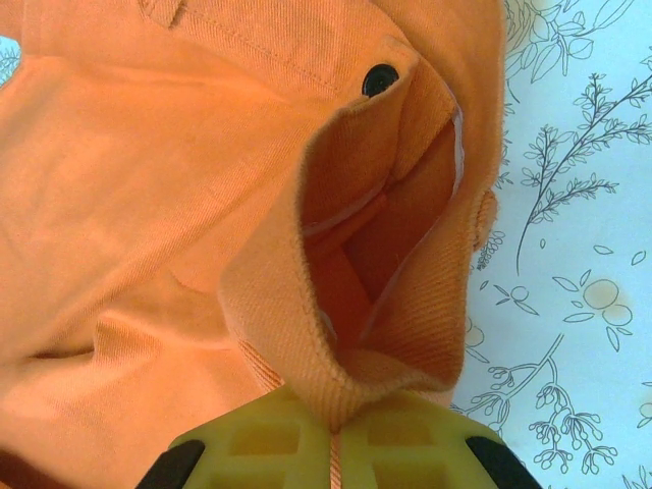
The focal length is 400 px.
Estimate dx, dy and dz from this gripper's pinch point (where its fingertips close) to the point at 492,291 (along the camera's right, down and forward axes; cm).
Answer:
(7.2, -1.4, 8.4)

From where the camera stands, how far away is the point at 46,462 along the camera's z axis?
0.267 meters

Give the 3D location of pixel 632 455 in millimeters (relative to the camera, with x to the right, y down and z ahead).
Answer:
(120, 84, 156)

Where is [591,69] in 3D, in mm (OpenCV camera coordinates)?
(109, -72, 163)

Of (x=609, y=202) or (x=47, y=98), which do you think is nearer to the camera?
(x=609, y=202)

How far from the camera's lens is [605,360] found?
0.160 meters

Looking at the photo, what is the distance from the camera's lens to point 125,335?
0.234 metres

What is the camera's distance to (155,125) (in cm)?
24.2

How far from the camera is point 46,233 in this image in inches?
10.48

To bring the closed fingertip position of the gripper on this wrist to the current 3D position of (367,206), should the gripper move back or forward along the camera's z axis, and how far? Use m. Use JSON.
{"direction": "forward", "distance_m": 0.086}

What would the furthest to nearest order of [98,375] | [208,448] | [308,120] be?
1. [98,375]
2. [308,120]
3. [208,448]

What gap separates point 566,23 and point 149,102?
226 mm

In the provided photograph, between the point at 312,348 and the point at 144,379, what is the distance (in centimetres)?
20.8

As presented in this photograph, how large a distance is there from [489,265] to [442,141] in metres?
0.059

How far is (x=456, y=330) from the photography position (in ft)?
0.333

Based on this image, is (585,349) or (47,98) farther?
(47,98)

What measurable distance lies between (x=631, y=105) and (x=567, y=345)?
10.1 cm

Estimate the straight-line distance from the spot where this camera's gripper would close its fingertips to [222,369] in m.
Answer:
0.148

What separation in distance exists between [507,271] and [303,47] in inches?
5.36

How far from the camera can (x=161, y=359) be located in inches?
9.26

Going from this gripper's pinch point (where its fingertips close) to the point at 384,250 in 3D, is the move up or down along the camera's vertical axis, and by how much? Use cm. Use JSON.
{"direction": "up", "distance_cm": 3.3}

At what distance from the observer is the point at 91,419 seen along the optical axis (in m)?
0.252

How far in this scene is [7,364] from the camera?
27.4 centimetres

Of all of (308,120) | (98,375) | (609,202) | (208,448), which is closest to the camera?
(208,448)

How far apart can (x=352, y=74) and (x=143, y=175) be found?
0.141 meters

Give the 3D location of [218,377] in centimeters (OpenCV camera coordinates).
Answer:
(-6.3, 7.5, 22.4)
